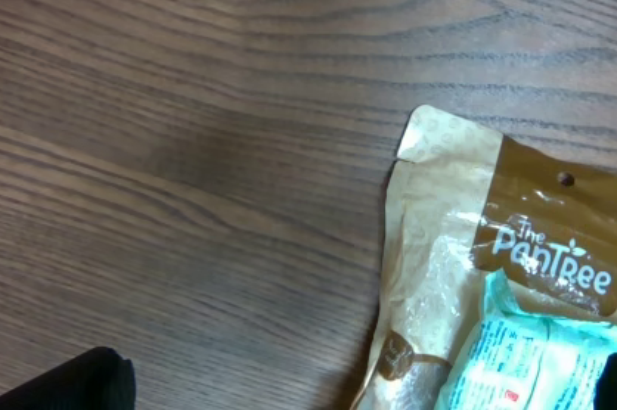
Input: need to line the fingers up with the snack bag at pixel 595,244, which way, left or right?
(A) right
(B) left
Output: (A) right
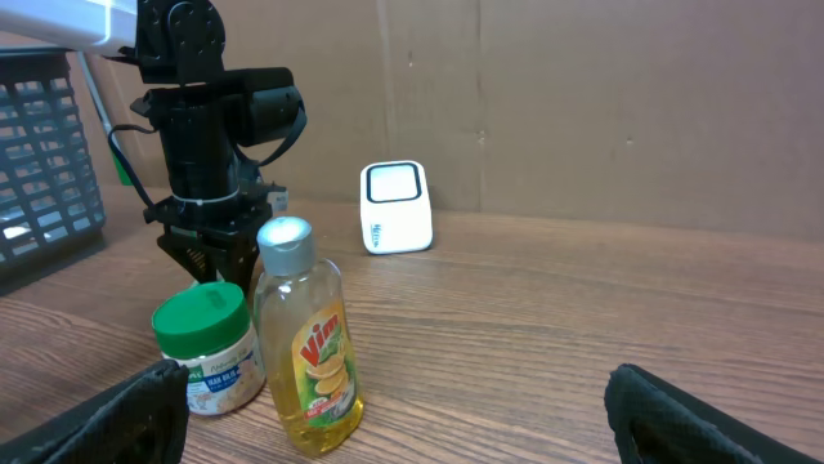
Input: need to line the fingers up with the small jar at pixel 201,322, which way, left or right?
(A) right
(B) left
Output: (B) left
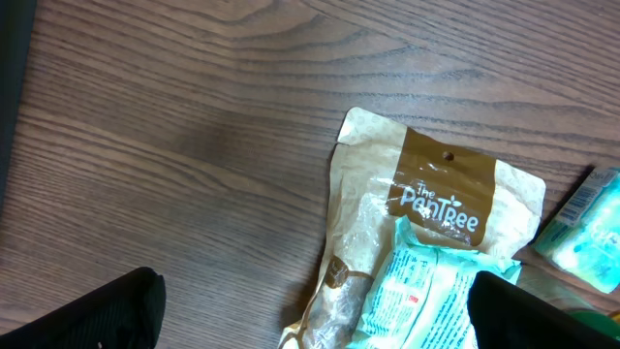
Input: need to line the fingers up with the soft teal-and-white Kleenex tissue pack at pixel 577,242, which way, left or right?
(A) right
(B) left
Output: (A) right
